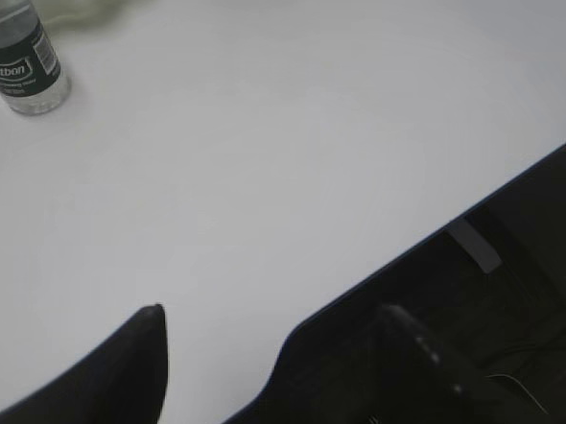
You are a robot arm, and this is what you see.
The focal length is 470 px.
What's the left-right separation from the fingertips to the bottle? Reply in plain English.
I need to move sideways to line up with the bottle, and the move is 19.9 centimetres left.
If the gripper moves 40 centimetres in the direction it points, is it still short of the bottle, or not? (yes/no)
no
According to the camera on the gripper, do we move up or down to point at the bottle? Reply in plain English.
For the fingers to point right at the bottle, the wrist-cam view says move up.
